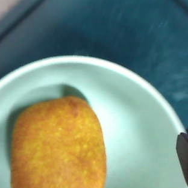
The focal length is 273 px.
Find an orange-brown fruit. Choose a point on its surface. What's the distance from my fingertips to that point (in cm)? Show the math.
Where the fingertips would meet: pixel (79, 142), depth ≈ 12.3 cm
Orange-brown fruit: pixel (58, 157), depth ≈ 14.7 cm
Ahead = object depth - fingertip depth = 14.7 - 12.3 = 2.4 cm
Right of the fingertips ≈ -1.1 cm
Down from the fingertips ≈ 1.4 cm
Straight-line distance = √(ahead² + right² + down²) = √(2.4² + (-1.1)² + 1.4²) = 3.0 cm
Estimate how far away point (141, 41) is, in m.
0.206
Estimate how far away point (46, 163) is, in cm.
14.6
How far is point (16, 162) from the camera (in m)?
0.152
